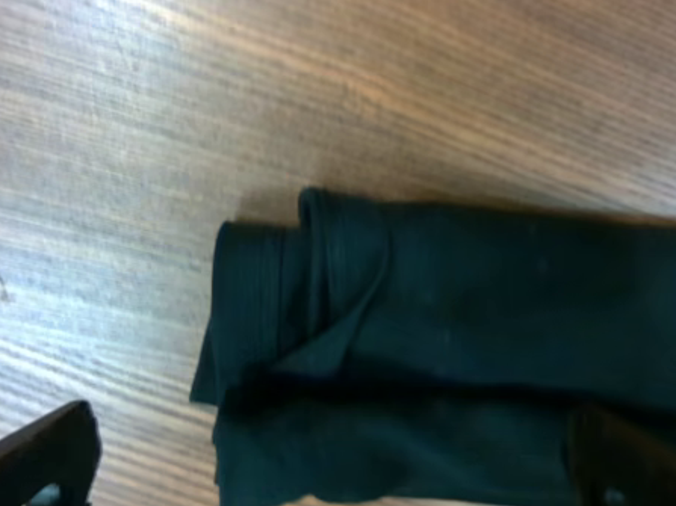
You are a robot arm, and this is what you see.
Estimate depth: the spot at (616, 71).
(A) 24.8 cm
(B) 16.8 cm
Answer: B
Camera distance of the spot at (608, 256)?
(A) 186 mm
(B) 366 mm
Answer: A
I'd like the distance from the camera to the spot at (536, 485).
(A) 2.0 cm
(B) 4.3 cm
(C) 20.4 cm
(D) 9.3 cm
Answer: C
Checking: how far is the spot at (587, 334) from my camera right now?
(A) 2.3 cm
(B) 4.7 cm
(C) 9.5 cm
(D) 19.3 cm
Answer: D
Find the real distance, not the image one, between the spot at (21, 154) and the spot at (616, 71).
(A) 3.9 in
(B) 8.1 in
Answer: B
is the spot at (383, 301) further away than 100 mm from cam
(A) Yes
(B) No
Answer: A
